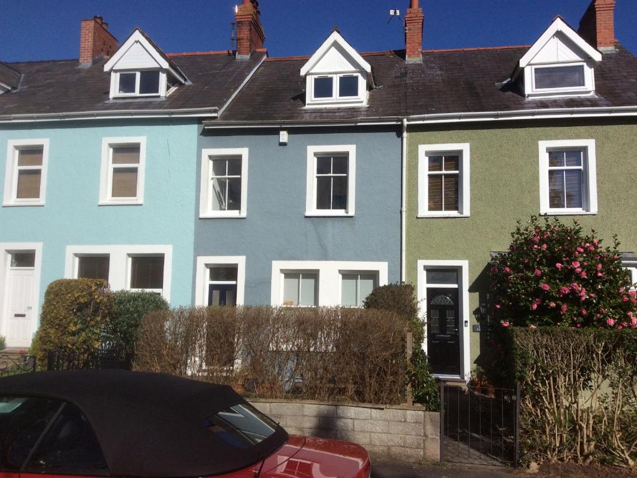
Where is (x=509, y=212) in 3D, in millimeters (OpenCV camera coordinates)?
(4401, -619, 11992)

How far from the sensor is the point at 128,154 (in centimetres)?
1402

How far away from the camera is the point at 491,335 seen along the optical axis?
36.7ft

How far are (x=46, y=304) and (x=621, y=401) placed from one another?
1058cm

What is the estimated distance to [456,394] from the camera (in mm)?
10445

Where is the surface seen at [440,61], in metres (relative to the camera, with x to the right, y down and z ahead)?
(3.69, -5.36, 15.72)

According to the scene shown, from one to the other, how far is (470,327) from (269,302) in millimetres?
4708

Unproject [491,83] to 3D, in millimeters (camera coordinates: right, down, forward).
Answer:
(4696, -4214, 14086)

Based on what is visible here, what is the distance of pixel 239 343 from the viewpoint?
784cm

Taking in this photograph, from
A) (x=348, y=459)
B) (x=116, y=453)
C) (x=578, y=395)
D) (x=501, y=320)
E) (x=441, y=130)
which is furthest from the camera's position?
(x=441, y=130)

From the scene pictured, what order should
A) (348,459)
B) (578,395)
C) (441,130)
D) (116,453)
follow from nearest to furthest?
(116,453) → (348,459) → (578,395) → (441,130)

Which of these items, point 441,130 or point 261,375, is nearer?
point 261,375

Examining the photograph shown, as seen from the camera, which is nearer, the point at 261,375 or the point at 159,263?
the point at 261,375

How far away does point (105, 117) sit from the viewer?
13.8 meters

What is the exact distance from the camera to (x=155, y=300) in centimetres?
1218

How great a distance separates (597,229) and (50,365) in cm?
1133

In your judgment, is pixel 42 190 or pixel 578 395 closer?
pixel 578 395

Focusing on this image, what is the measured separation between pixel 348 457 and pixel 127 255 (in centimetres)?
1063

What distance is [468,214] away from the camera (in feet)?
39.8

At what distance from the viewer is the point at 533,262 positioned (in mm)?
10008

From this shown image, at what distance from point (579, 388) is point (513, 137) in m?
7.14

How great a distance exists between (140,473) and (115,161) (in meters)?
12.1

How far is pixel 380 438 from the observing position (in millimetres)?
7078
